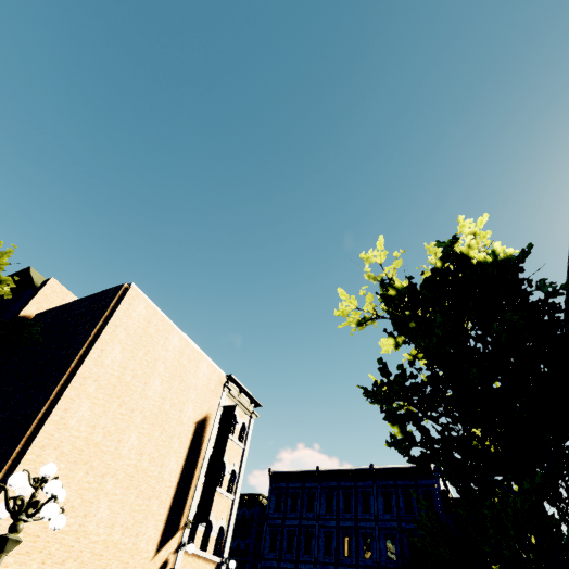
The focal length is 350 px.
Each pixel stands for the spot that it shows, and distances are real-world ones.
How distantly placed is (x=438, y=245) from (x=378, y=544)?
27438mm

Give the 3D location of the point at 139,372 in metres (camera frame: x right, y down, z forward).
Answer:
(-5.75, 3.58, 13.65)

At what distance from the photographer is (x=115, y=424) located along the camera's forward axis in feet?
39.8

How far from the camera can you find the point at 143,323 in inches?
572

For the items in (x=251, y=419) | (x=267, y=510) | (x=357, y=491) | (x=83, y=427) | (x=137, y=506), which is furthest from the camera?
(x=267, y=510)

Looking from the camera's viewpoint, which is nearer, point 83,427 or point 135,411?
point 83,427

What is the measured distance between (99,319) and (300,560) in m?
26.5

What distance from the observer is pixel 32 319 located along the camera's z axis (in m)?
16.4

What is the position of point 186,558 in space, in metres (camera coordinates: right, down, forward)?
(-3.92, 10.99, 13.37)

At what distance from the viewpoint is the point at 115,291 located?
46.7 ft

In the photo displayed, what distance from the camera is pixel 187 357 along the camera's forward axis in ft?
53.5

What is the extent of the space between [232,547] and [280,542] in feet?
18.3

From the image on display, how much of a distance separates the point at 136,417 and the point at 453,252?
1218cm

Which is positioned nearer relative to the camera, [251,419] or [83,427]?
[83,427]

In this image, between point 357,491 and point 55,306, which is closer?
point 55,306

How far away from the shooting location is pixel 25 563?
28.9ft

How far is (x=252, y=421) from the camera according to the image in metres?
19.7

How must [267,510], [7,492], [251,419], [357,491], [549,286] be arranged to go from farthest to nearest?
[267,510]
[357,491]
[251,419]
[549,286]
[7,492]

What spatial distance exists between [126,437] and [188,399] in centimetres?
357

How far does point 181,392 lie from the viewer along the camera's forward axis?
15421mm

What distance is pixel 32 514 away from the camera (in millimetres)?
5281

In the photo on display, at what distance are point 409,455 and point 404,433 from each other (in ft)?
1.67

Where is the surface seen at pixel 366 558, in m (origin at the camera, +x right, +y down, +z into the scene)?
(6.19, 20.84, 25.32)
